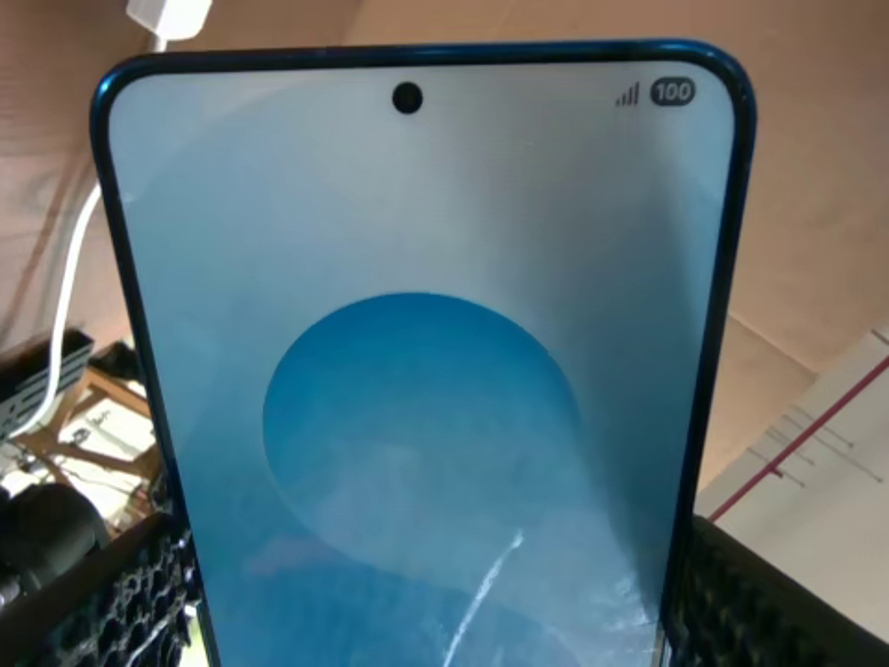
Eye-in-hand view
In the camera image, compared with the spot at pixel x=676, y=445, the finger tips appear lower.
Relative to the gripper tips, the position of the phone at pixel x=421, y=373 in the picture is higher.
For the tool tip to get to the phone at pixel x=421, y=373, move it 0 centimeters to the left, 3 centimeters up and 0 centimeters forward.
